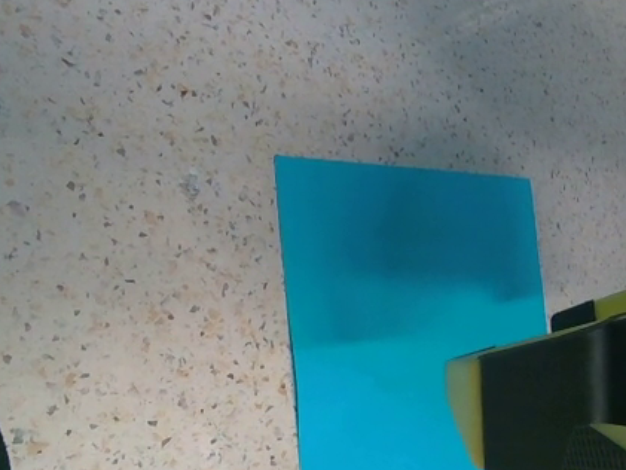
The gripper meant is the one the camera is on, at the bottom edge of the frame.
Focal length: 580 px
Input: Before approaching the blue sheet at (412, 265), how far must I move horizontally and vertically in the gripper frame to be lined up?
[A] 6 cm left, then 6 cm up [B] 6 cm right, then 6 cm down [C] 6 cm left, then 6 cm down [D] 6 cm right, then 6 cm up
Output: [B] 6 cm right, then 6 cm down
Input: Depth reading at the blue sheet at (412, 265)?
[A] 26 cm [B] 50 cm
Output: [A] 26 cm
